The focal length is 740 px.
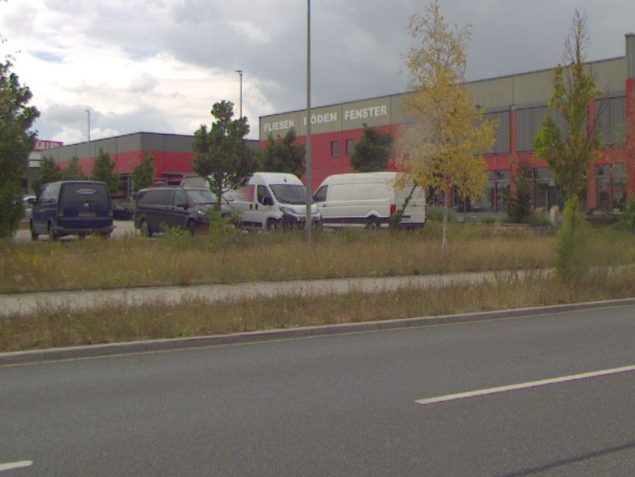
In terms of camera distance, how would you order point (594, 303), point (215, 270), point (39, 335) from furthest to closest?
point (215, 270) → point (594, 303) → point (39, 335)

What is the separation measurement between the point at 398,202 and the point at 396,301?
18.6 meters

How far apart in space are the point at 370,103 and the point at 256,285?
57.6 meters

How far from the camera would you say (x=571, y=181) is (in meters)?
15.3

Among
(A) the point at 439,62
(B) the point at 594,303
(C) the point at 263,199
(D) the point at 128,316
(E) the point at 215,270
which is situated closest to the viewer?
(D) the point at 128,316

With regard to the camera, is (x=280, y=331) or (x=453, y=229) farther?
(x=453, y=229)

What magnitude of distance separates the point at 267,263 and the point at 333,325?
22.5 ft

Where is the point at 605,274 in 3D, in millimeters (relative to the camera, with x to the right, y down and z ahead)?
(6007, 709, 15443)

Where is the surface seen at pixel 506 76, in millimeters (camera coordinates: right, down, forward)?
(15072, -12417, 58466)

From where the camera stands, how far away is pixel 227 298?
11.7 m

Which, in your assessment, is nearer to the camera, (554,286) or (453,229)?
(554,286)

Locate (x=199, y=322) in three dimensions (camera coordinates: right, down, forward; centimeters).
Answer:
(-154, 105, 985)

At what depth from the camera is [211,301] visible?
12.1m

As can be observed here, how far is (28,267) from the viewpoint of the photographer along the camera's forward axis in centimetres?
1433

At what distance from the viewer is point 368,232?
2809 centimetres

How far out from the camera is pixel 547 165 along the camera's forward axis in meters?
15.2

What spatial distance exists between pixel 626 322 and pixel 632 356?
280cm

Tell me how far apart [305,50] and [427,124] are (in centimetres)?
643

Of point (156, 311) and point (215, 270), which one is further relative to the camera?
point (215, 270)

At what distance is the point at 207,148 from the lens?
2376 cm

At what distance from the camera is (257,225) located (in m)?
26.5

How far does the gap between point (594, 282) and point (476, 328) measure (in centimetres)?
561

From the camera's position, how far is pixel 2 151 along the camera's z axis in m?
20.7
